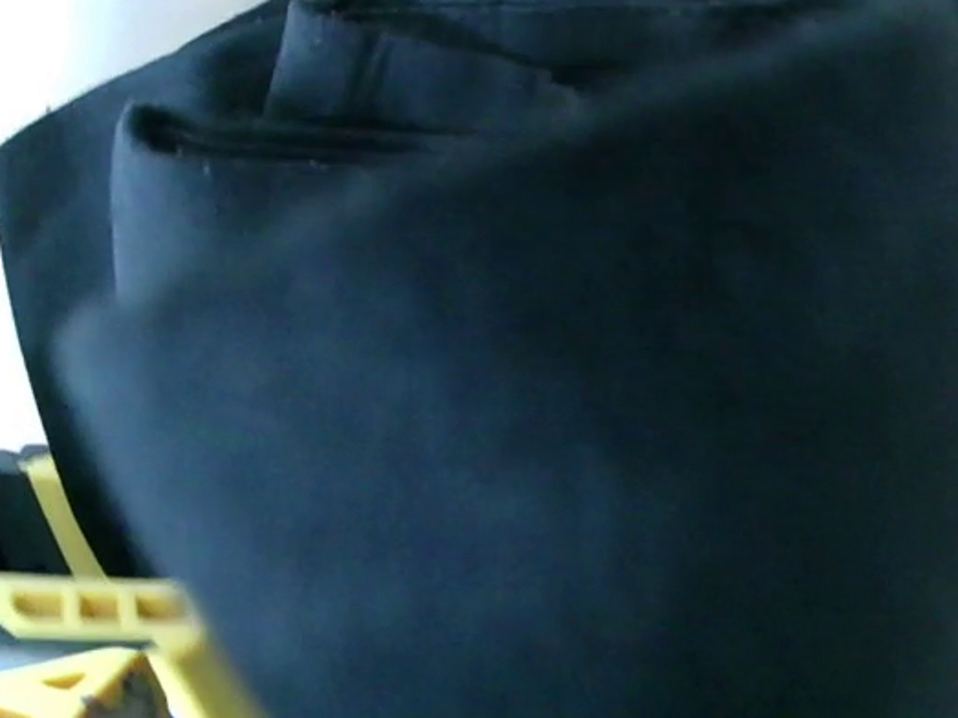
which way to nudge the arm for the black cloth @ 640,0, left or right From what I can see, right.
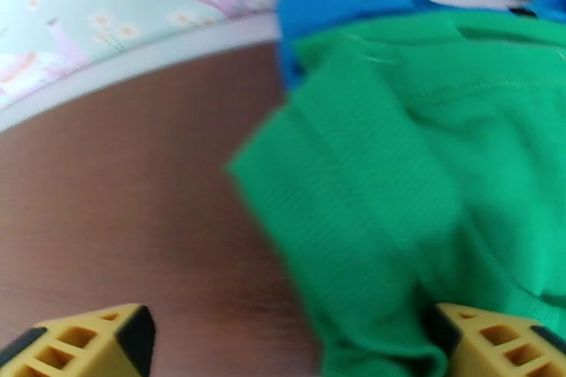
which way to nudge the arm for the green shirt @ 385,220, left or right From what I can see, right.
